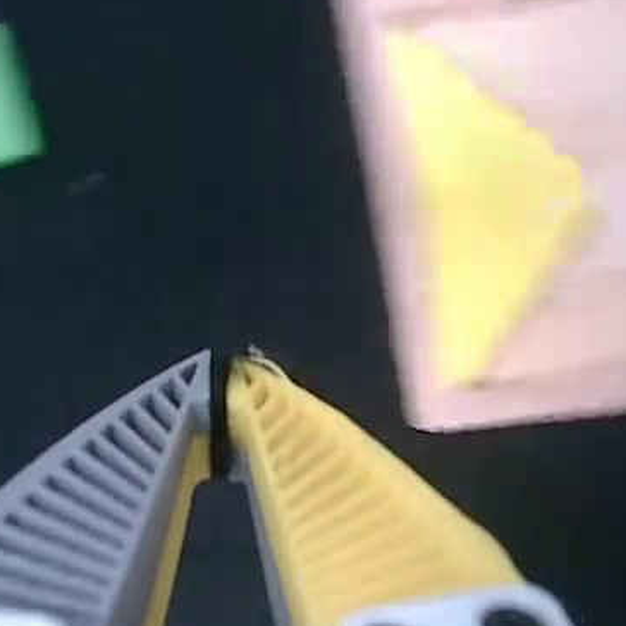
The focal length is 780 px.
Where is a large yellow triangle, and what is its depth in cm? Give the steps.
Position in the image: (503, 200)
Edges: (419, 209), (583, 185)
Apparent size = sqrt((583 - 419)^2 + (209 - 185)^2) = 166 px
True size ≈ 4.3 cm
Distance = focal length * true size / apparent size = 780 * 4.3 / 166 = 20.2 cm
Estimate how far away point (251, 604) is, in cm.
21.6
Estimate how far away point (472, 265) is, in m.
0.210
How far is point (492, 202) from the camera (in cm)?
20.8
